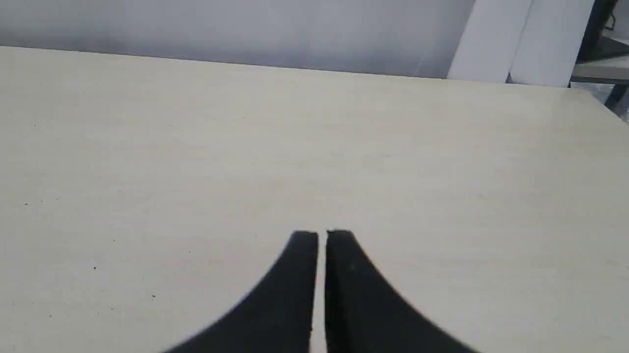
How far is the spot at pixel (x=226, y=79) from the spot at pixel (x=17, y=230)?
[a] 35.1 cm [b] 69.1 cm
[a] 35.1 cm
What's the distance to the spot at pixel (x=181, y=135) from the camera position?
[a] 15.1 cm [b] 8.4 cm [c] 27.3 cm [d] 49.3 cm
[d] 49.3 cm
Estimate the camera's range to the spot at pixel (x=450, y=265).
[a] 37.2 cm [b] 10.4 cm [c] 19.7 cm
[a] 37.2 cm
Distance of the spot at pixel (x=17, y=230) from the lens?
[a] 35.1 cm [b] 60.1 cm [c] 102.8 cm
[a] 35.1 cm
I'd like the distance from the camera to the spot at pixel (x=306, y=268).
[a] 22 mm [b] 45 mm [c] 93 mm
[c] 93 mm
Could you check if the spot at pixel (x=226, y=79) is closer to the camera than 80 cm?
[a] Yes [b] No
[a] Yes
